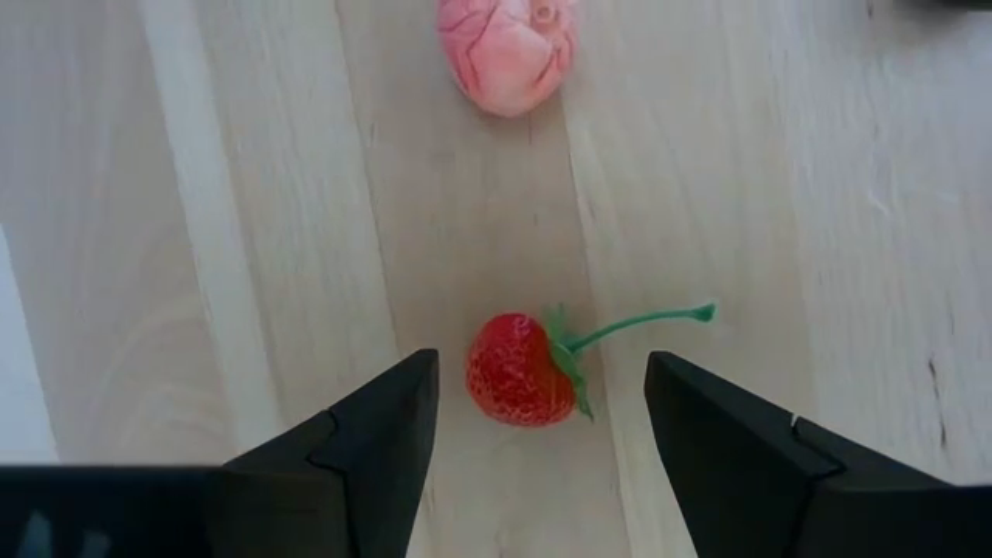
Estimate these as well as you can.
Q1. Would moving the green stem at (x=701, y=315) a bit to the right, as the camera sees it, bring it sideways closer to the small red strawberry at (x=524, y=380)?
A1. no

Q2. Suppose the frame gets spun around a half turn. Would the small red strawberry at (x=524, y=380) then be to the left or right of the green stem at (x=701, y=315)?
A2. right

